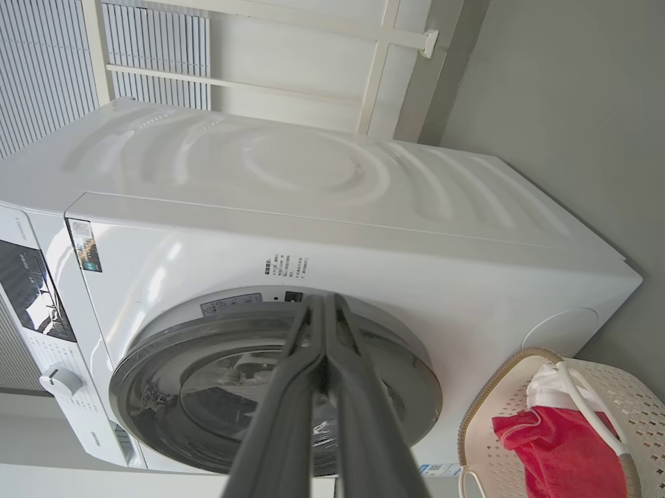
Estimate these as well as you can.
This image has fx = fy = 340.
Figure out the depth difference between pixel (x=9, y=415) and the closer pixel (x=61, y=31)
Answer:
80.1 cm.
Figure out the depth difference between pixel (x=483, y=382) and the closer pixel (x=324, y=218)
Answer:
12.3 cm.
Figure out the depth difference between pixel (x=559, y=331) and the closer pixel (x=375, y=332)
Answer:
7.0 cm.
